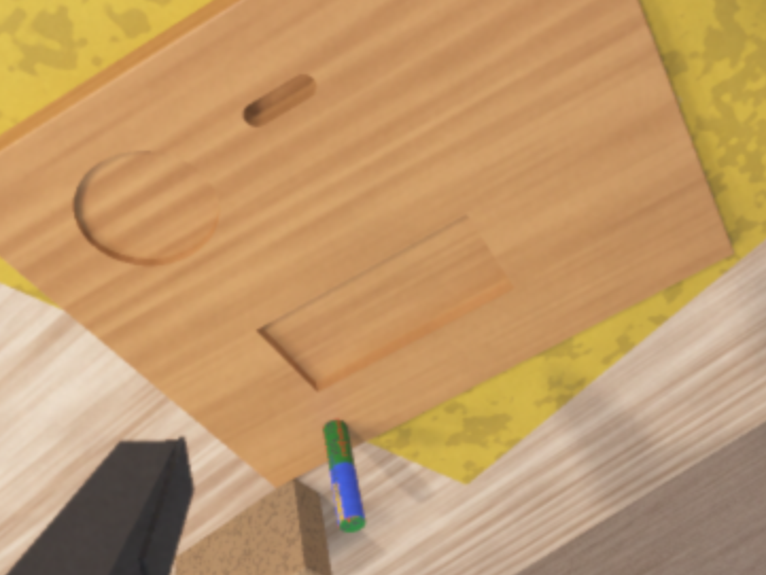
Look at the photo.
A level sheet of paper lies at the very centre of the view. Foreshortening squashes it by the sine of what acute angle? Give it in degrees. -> 48
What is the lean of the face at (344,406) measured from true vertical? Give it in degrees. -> 90
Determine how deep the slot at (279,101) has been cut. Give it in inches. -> 0.3
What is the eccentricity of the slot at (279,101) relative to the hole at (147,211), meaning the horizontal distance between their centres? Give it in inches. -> 1.9
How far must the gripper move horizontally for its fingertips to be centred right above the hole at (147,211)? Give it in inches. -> 3.6
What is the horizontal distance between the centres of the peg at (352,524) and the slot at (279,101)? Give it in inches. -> 5.2
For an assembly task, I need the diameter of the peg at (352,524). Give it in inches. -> 0.4
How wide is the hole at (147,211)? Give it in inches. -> 1.5
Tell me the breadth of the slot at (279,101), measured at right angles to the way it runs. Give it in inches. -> 0.3
